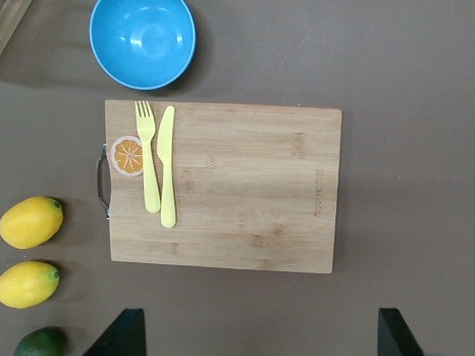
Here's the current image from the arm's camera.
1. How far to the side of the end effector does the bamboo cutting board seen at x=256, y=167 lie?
Left 1.3 inches.
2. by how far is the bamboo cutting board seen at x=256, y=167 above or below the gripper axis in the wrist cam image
Up 1.1 inches.
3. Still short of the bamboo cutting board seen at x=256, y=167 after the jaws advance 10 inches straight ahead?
Yep.
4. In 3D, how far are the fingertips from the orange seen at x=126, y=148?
About 17.4 inches.
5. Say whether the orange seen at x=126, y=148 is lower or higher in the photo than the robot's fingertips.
Higher.
